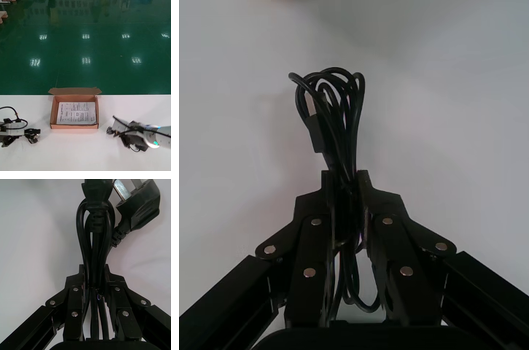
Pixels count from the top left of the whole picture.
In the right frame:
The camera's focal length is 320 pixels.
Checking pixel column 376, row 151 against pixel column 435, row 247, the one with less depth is pixel column 435, row 247.
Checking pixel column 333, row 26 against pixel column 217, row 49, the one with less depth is pixel column 217, row 49.
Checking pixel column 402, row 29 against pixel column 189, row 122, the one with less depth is pixel column 189, row 122.
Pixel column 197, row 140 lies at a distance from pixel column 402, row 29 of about 169 mm.
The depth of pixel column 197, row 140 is 173 mm.
